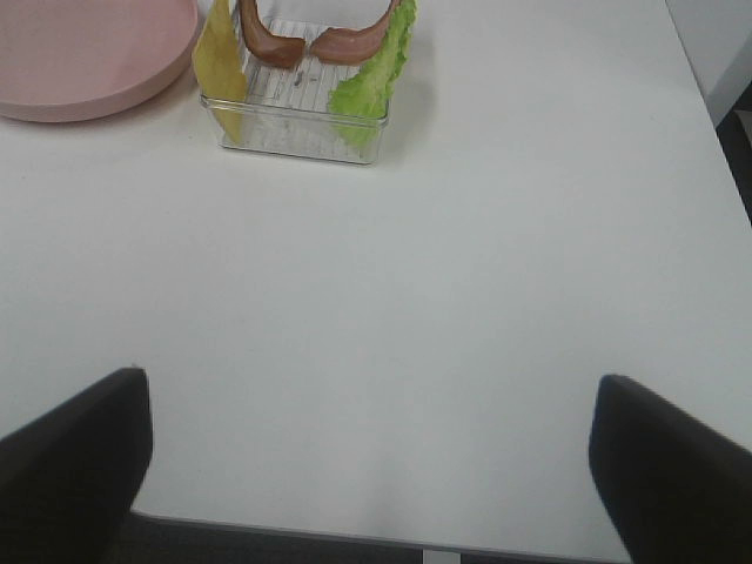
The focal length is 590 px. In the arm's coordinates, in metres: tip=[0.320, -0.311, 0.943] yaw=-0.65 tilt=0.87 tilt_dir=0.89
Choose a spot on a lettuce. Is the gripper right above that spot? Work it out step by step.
Lettuce: pixel (373, 71)
Going straight down, the gripper lands at: (352, 517)
Error right in the image ~ 0.011 m
Error up in the image ~ 0.303 m
Image right, in the arm's axes = (cos(yaw), sin(yaw)) = (cos(-0.65), sin(-0.65)) = (0.796, -0.605)
Image up, in the arm's axes = (-sin(yaw), cos(yaw)) = (0.605, 0.796)
Move = error right * image right + error up * image up = 0.011 * (0.796, -0.605) + 0.303 * (0.605, 0.796) = (0.192, 0.235) m
Goal = tip + move = (0.320, -0.311) + (0.192, 0.235) = (0.512, -0.076) m
Distance to move = sqrt(0.192**2 + 0.235**2) = 0.303 m
Lined up (within 0.02 m)? 0.303 >= 0.02, so no
